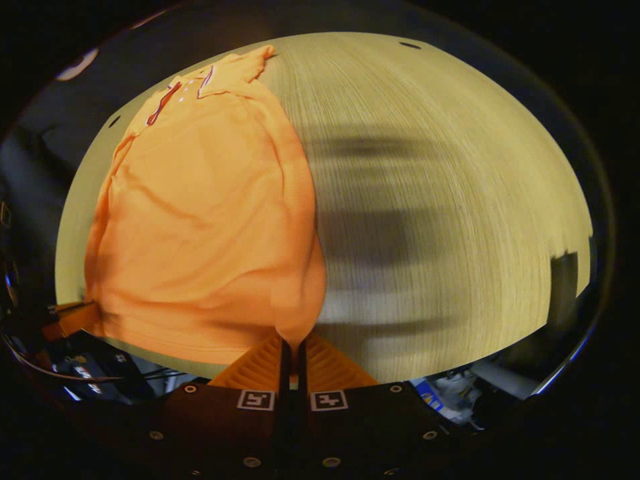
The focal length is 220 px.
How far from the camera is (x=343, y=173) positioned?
0.505 feet

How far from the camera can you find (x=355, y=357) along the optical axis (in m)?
0.123

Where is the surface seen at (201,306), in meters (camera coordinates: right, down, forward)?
(-0.088, 0.057, 0.135)

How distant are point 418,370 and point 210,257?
181mm

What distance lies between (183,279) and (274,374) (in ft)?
0.369

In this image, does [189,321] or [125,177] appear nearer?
[189,321]

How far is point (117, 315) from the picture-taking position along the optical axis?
0.138 m

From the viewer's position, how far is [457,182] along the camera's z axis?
14.2 centimetres

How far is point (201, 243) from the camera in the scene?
149 millimetres

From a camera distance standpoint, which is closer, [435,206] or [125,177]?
[435,206]

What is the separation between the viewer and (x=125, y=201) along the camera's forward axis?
0.173 metres

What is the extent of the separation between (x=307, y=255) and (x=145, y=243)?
16.3 centimetres

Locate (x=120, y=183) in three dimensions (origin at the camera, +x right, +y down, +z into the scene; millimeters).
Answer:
(-260, -90, 181)

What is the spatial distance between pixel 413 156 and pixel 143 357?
0.343 meters

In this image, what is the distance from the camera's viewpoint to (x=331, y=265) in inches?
5.47

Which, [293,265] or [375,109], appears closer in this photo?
[293,265]

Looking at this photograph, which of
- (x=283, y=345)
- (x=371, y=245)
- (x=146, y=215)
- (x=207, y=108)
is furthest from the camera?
(x=207, y=108)

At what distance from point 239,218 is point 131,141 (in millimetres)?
303

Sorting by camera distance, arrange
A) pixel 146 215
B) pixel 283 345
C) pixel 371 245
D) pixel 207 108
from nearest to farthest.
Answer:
pixel 283 345, pixel 371 245, pixel 146 215, pixel 207 108

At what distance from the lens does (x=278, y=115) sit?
176mm

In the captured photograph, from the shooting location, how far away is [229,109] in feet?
0.621

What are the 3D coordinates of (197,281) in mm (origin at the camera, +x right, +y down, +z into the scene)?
(-92, 36, 140)

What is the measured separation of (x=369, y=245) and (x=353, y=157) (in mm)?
79
